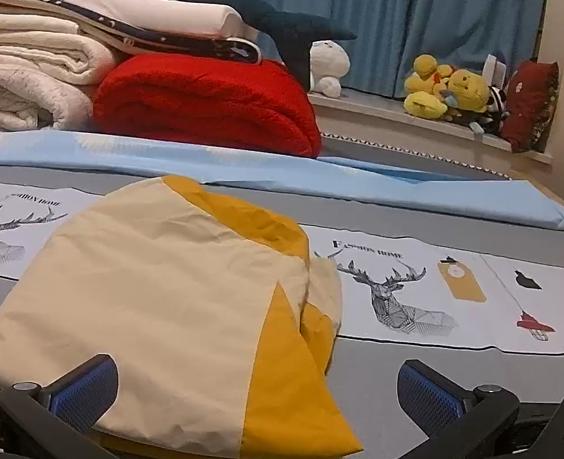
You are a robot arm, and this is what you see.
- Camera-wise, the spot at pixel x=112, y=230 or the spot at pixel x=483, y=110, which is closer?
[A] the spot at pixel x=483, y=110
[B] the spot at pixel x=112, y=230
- B
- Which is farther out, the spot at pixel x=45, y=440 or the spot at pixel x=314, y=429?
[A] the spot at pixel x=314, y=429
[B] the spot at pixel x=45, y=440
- A
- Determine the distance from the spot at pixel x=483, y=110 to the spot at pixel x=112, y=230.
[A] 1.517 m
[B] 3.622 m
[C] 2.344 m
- A
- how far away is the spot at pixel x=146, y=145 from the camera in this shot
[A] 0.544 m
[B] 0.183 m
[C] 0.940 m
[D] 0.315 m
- C
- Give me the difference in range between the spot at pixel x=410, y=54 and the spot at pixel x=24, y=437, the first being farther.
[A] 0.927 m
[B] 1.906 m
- B
